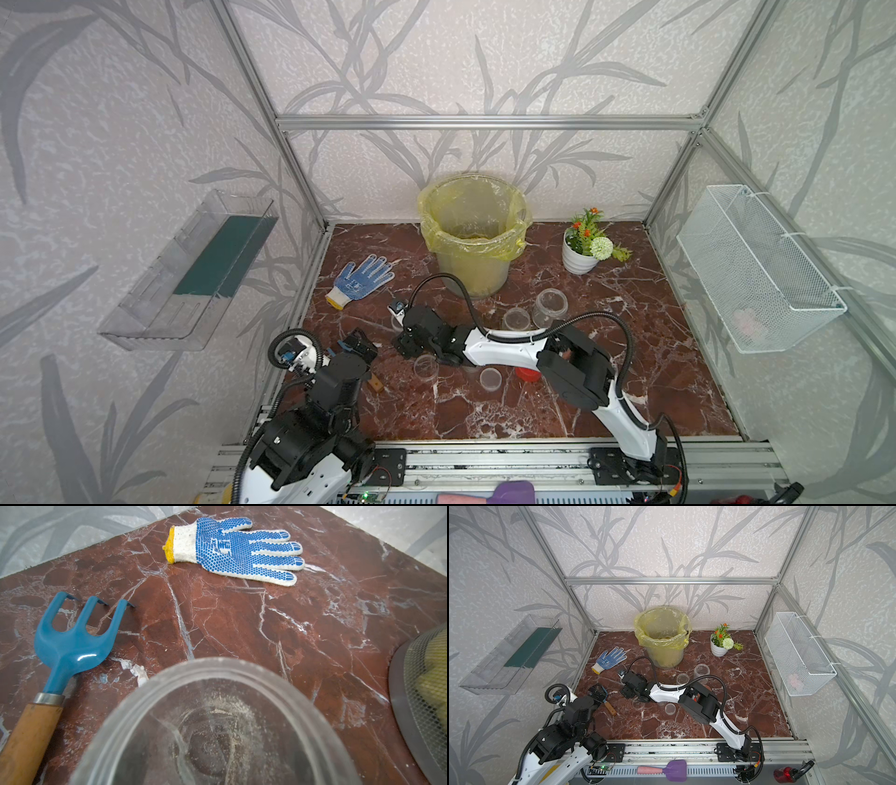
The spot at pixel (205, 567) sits 23 cm from the camera.
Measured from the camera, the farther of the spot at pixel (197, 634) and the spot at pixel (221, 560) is the spot at pixel (221, 560).
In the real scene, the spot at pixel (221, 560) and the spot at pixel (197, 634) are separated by 12 cm, point to point.
